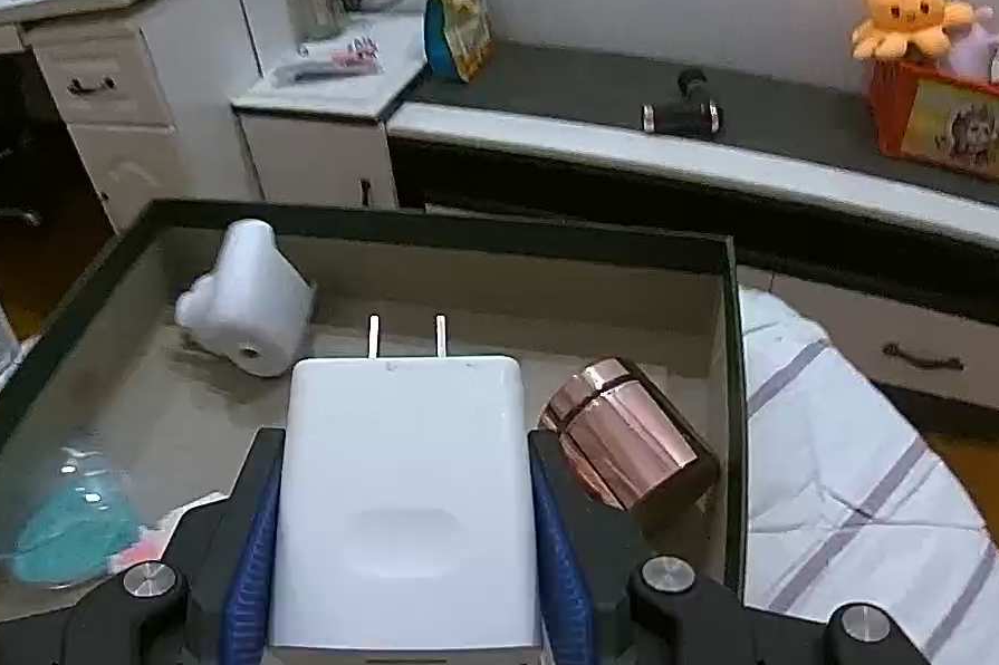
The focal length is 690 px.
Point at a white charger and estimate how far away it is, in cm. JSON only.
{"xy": [405, 564], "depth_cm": 9.1}
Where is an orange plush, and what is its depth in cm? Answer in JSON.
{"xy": [908, 9], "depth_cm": 74.9}
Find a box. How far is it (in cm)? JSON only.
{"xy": [927, 125], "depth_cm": 80.5}
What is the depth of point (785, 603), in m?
0.193
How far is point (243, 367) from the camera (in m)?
0.297
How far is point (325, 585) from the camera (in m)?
0.090
